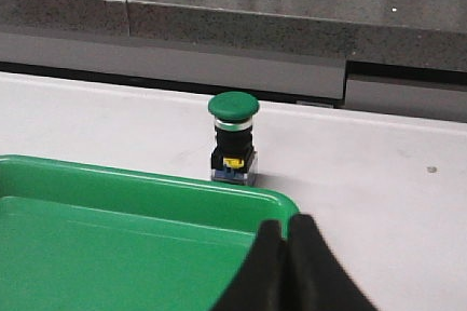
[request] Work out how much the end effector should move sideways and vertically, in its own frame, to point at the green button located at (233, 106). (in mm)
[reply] left 40 mm; down 62 mm
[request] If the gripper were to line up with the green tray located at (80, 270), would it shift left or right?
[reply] left
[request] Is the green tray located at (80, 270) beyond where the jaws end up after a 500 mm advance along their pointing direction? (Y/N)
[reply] N
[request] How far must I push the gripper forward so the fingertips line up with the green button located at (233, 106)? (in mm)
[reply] roughly 269 mm
